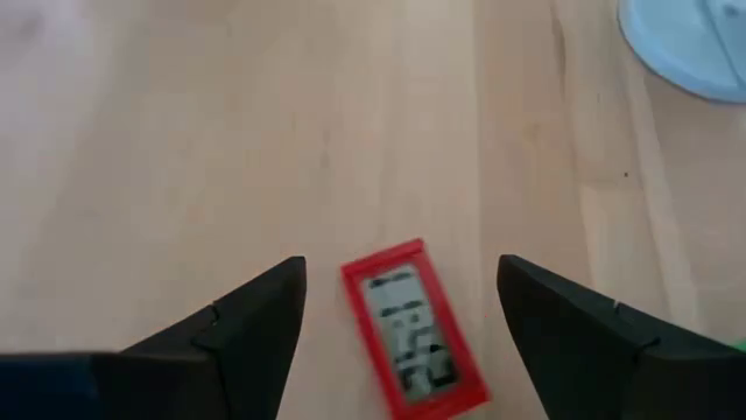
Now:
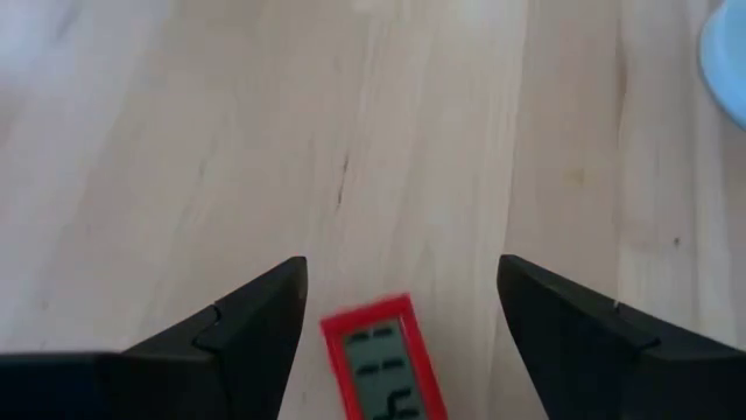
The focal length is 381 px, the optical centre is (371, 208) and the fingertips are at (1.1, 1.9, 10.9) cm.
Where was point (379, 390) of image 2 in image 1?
[402, 330]
